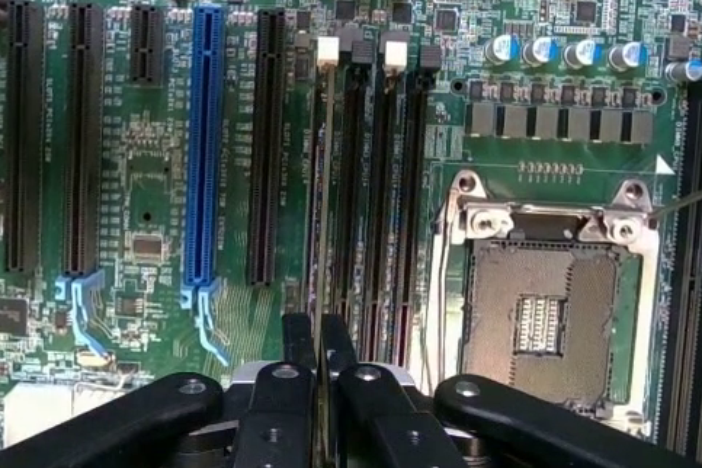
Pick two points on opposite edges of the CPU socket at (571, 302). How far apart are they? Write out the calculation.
True size: about 7.7 cm
Opposite edges: (428, 295), (654, 307)
Size in pixels = sqrt((654 - 428)^2 + (307 - 295)^2) = 226 px
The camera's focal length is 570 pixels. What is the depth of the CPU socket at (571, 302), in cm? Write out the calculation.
Distance from the camera = focal length * true size / size in pixels = 570 * 7.7 / 226 = 19.4 cm
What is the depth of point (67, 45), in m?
0.19
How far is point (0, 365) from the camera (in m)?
0.20
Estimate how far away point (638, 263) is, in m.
0.19
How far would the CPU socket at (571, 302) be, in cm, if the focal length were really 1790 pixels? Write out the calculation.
Distance from the camera = focal length * true size / size in pixels = 1790 * 7.7 / 226 = 61.0 cm
